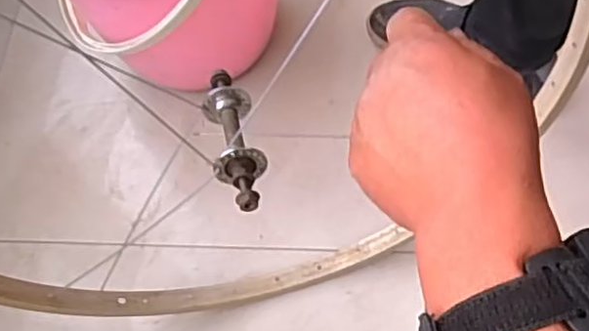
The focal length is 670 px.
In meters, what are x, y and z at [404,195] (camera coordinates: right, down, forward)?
(0.052, 0.014, 0.309)

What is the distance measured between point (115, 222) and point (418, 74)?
60.3 cm

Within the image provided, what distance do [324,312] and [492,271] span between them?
51.9 centimetres

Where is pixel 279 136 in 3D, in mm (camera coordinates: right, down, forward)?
(-18, -37, 860)

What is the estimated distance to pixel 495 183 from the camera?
0.272m

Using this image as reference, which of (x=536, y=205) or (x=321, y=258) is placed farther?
(x=321, y=258)

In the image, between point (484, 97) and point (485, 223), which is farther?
point (484, 97)

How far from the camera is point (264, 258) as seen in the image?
0.792 metres

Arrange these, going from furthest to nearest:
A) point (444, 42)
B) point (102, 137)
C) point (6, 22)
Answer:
point (6, 22) → point (102, 137) → point (444, 42)

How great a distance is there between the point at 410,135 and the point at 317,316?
478mm

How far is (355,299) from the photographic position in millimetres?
754

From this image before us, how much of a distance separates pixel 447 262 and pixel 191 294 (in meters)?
0.508

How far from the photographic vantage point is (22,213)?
837mm

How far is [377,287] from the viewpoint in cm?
75.9

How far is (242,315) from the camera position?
756 millimetres

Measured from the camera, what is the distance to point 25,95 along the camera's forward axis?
0.939m

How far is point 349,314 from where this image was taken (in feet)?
2.452

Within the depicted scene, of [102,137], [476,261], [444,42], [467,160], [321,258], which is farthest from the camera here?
[102,137]

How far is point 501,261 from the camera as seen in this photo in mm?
249

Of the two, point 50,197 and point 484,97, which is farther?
point 50,197

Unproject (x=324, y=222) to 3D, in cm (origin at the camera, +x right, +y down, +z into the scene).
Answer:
(3.7, 6.9, 81.2)

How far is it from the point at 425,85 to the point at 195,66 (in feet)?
1.896

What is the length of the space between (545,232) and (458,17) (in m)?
0.627
